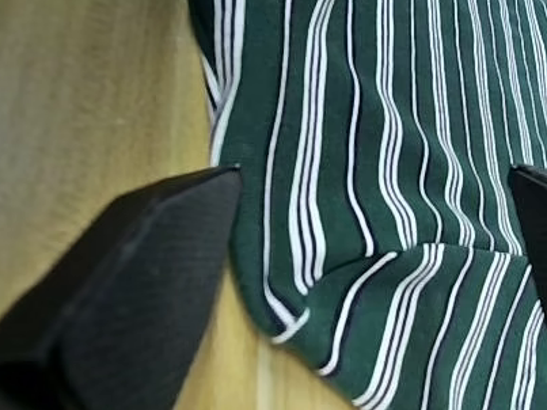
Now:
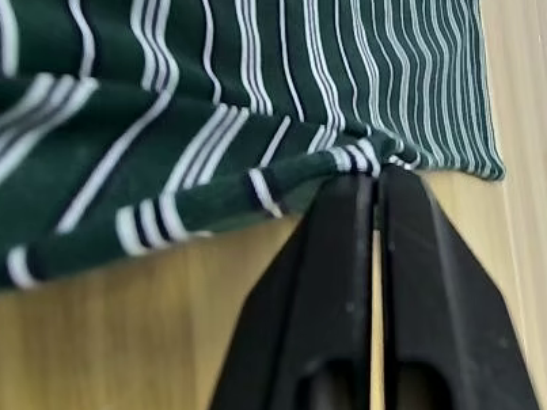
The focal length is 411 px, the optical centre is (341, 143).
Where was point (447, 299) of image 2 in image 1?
on the gripper
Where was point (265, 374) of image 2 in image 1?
on the gripper
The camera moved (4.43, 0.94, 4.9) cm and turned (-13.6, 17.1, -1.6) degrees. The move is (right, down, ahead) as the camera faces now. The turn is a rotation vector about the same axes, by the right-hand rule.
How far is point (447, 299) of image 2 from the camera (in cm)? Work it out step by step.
Same point in image 1: it moves with the camera, so can't triangulate
Estimated depth ≈ 6.0 cm
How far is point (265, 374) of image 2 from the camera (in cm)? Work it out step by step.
Same point in image 1: it moves with the camera, so can't triangulate
Estimated depth ≈ 5.7 cm
